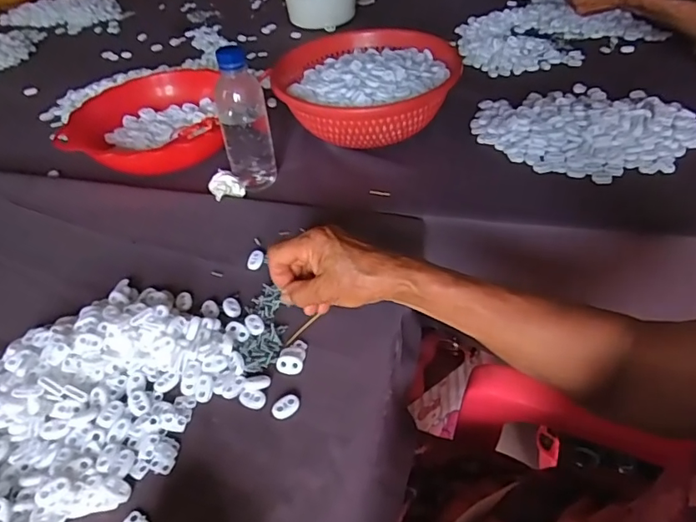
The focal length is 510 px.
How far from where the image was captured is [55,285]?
55.2 cm

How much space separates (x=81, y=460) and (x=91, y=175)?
1.515 feet

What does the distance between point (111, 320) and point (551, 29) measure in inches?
36.52

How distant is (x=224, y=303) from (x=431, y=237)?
25.6cm

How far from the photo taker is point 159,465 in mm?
395

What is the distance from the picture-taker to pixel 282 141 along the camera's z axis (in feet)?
2.430

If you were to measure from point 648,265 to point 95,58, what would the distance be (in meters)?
1.112

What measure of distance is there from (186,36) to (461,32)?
23.62 inches

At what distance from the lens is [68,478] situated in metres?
0.382

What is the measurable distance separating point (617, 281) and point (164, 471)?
19.67 inches

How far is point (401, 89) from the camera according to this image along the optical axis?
0.657 metres

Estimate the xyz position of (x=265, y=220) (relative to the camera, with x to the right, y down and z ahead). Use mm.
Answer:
(-95, -48, 600)

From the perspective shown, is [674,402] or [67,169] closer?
[674,402]

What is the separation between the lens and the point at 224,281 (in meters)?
0.537

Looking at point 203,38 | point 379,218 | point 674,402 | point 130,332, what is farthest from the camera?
point 203,38

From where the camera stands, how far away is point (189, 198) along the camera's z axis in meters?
0.641

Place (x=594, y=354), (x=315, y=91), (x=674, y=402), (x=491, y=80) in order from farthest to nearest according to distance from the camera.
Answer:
1. (x=491, y=80)
2. (x=315, y=91)
3. (x=594, y=354)
4. (x=674, y=402)

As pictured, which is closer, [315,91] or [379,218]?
[379,218]

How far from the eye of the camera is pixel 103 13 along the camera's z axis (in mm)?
1292

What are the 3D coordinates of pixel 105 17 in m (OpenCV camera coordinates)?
(-0.604, -0.609, 1.278)

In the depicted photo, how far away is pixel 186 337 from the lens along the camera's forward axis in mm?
467

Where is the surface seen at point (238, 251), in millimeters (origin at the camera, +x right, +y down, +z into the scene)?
(-120, -11, 571)

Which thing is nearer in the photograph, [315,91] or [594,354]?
[594,354]
